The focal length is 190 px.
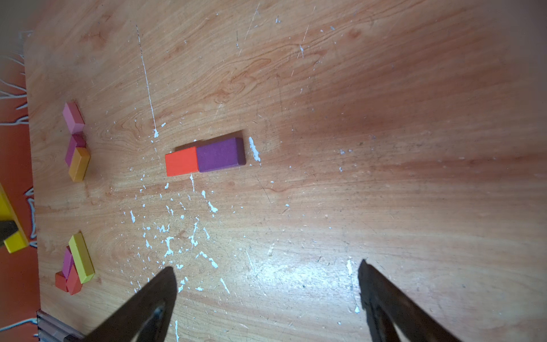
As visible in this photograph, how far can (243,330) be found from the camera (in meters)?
0.221

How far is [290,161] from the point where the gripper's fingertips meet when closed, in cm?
11.6

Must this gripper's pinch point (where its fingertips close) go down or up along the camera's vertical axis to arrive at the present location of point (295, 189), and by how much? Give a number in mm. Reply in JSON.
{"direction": "up", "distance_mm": 30}

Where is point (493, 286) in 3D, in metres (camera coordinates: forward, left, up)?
(0.128, -0.151, -0.075)

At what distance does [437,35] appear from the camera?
140 millimetres

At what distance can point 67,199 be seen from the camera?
1.443 feet

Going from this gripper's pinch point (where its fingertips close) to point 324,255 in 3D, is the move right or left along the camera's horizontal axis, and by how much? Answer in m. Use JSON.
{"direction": "right", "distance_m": 0.053}

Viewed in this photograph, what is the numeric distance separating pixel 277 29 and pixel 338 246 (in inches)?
8.21

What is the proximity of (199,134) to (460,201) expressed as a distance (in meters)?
0.261

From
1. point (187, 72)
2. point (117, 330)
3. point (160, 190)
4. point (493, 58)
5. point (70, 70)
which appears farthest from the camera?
point (70, 70)

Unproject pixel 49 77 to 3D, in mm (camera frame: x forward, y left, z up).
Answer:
(485, 555, 211)

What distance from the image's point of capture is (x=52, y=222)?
19.04 inches

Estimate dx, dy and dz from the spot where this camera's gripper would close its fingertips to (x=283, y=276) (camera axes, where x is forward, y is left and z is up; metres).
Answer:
(0.103, -0.015, -0.054)

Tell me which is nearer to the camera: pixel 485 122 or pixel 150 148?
pixel 485 122

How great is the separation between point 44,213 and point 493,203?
2.767 feet

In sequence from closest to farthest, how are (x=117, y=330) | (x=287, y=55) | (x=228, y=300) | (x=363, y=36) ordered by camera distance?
(x=117, y=330)
(x=363, y=36)
(x=287, y=55)
(x=228, y=300)

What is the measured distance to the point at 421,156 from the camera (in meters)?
0.145

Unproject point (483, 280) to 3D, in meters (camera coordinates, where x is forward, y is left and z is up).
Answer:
(0.130, -0.147, -0.072)

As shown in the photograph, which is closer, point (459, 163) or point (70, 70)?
point (459, 163)

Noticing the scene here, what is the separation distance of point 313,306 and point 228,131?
193mm

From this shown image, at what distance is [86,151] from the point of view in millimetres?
391

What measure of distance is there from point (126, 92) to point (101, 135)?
0.108m

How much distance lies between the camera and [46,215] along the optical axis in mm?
504

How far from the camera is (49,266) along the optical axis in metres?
0.493

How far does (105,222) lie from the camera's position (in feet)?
1.187

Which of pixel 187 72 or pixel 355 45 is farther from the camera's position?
pixel 187 72

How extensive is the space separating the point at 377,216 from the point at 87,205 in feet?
1.715
